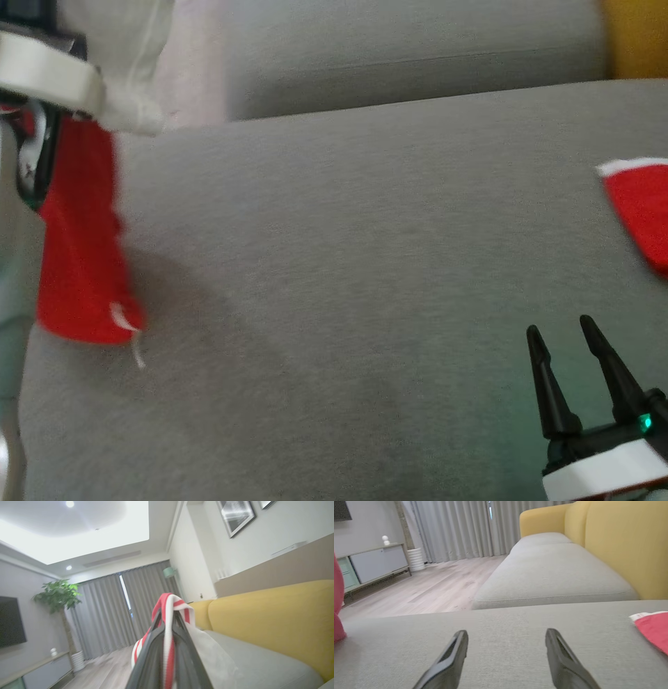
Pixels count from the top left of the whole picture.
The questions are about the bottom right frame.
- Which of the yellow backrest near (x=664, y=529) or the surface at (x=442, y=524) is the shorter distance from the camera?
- the yellow backrest near (x=664, y=529)
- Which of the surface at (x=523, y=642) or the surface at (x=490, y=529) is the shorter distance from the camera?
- the surface at (x=523, y=642)
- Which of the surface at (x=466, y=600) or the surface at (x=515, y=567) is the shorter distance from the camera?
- the surface at (x=515, y=567)
